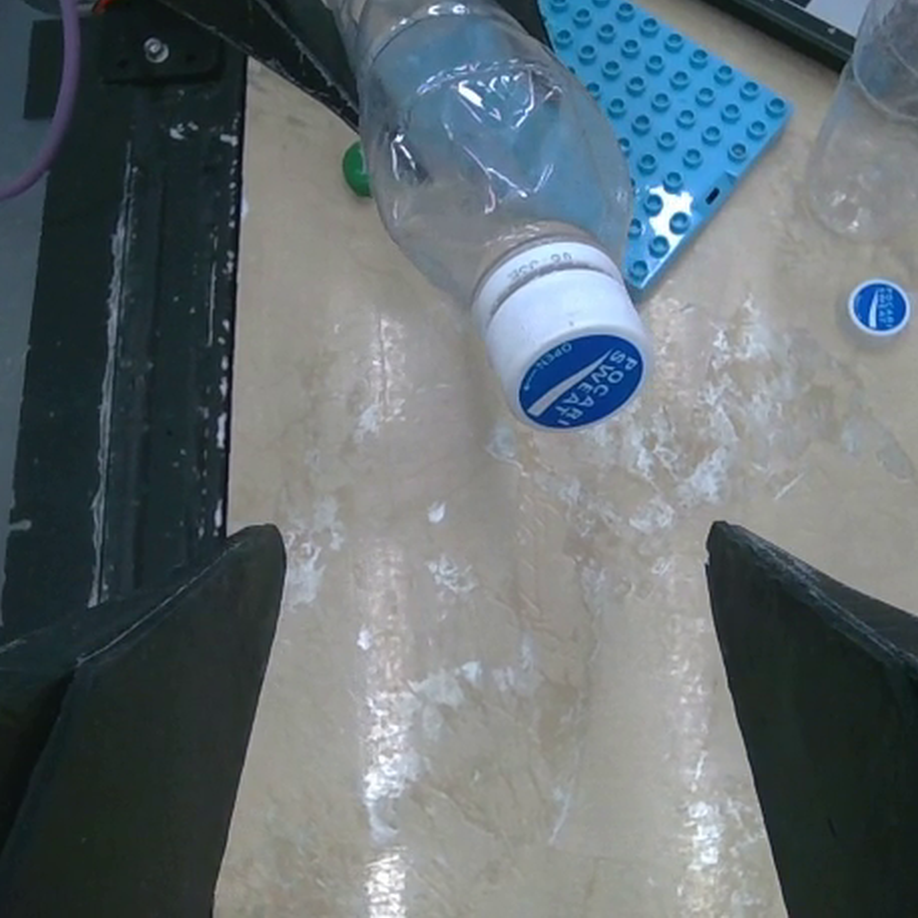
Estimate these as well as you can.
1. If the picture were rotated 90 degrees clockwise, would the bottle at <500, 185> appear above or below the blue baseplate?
Above
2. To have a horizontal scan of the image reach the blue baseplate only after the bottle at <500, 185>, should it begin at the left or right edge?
Left
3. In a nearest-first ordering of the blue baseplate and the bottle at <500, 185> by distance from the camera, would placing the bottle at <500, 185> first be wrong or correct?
Correct
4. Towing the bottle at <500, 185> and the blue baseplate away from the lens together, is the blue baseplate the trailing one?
No
